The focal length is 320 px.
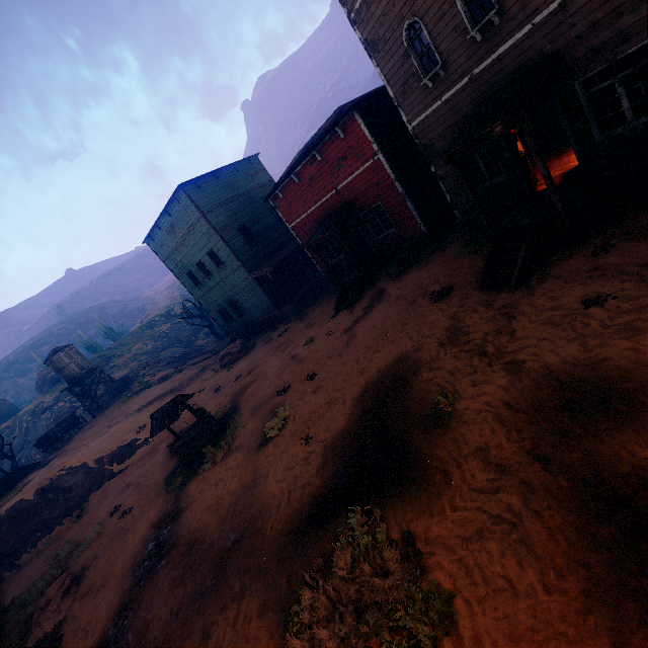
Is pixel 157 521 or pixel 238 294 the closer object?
pixel 157 521

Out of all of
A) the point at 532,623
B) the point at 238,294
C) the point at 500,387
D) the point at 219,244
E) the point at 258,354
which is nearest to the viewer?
the point at 532,623

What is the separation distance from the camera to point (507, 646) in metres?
3.38

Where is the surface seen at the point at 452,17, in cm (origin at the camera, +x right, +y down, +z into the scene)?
(349, -835, 883)

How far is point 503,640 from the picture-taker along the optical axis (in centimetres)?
344

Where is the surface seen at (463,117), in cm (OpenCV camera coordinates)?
(449, -665, 1046)

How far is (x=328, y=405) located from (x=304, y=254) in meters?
18.9

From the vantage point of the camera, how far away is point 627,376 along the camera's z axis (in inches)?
191

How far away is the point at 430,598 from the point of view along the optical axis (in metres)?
4.07

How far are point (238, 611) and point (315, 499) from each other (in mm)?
2216

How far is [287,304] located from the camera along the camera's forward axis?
23172 millimetres

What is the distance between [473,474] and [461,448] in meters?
0.56

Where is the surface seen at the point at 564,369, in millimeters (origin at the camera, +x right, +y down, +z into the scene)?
(4181, 783, 5633)

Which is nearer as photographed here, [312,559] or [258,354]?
[312,559]

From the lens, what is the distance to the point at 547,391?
18.0ft

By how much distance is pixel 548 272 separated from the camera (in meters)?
8.24

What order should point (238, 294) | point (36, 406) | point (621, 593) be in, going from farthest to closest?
point (36, 406), point (238, 294), point (621, 593)

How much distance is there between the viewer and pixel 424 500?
523cm

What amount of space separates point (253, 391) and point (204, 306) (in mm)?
15473

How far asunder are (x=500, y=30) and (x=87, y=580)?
776 inches

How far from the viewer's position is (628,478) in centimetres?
390

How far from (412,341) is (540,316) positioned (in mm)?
3386

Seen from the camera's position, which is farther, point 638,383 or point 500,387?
point 500,387
